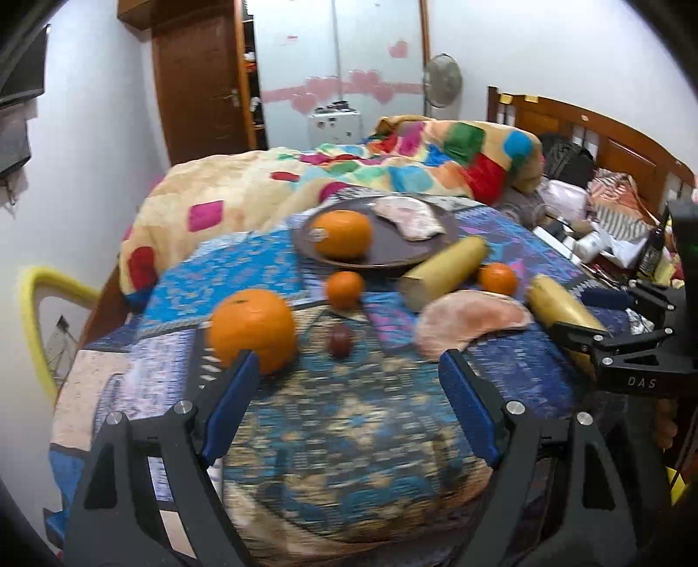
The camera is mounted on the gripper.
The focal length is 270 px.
So which is further, the dark red fruit at (341, 341) or the pink pomelo segment at (412, 218)? Answer: the pink pomelo segment
How much jaw opening does the dark red fruit at (341, 341) require? No need to be exact. Answer: approx. 19 mm
So how far away from us is the colourful blanket at (393, 166) in this picture? No need to be exact. Answer: approx. 675 mm
